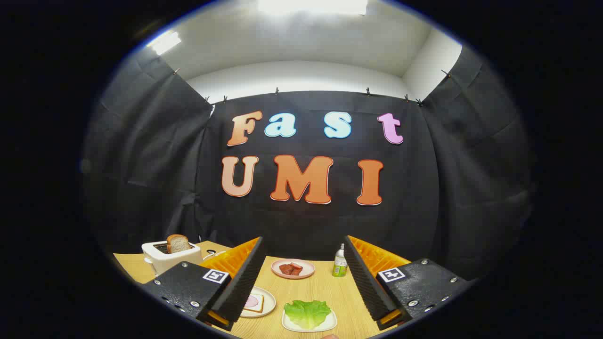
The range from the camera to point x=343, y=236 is 31.8 in.
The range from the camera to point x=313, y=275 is 21.1 in.
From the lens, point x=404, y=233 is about 29.6 in away.
